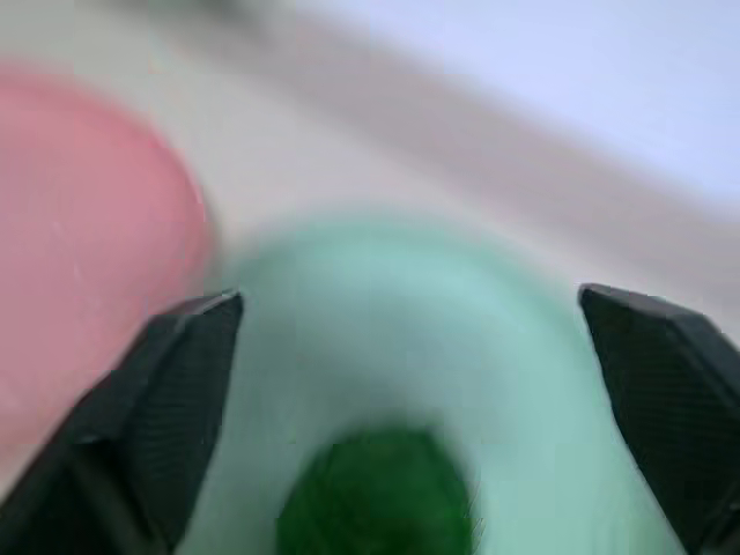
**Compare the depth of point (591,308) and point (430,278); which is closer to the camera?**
point (591,308)

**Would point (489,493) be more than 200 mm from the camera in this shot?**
No

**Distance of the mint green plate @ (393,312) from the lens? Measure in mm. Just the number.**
191

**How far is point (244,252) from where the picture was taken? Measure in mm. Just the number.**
181

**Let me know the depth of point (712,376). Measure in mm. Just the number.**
62

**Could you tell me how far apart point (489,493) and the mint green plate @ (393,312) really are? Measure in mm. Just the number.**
76

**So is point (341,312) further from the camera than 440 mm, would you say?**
No

